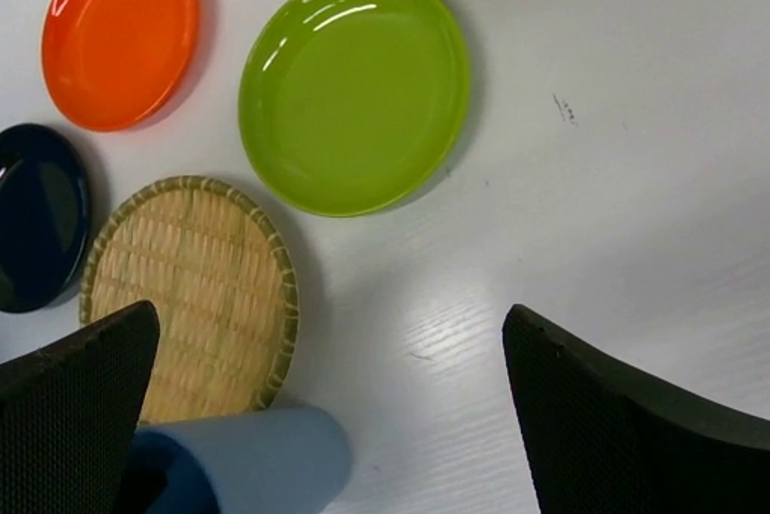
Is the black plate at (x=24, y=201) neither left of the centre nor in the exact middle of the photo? no
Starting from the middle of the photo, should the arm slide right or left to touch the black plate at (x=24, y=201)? left
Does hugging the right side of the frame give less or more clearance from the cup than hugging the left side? more
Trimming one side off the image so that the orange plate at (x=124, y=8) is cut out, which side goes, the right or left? left
